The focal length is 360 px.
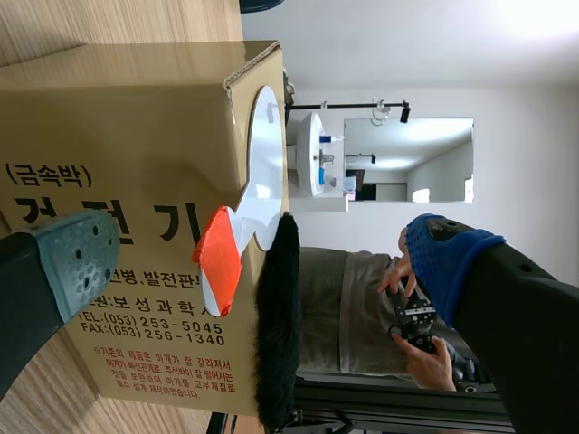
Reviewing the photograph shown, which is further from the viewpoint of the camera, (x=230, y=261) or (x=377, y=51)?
(x=377, y=51)

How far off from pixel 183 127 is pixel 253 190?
34 mm

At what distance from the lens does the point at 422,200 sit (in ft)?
8.338

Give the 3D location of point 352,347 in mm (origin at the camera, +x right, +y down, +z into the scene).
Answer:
(169, 391, 1036)

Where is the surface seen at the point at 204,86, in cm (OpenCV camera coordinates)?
(-2.6, -3.7, 10.0)

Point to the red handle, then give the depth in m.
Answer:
[219,262], 0.094 m

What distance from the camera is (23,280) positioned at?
0.077 meters

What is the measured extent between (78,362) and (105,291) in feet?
0.222

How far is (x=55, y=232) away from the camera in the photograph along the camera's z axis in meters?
0.085

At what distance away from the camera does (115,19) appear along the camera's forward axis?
0.698 feet

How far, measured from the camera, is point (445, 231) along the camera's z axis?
9.4 cm

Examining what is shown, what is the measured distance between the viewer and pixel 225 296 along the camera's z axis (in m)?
0.100

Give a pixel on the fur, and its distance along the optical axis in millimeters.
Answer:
[276,326], 152 millimeters

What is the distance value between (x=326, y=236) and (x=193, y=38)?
2.244 metres

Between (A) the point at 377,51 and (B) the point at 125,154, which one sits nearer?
(B) the point at 125,154

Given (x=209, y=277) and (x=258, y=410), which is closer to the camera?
(x=209, y=277)

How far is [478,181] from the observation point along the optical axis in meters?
2.368

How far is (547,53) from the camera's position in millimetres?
1880

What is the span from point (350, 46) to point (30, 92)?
201.8 centimetres
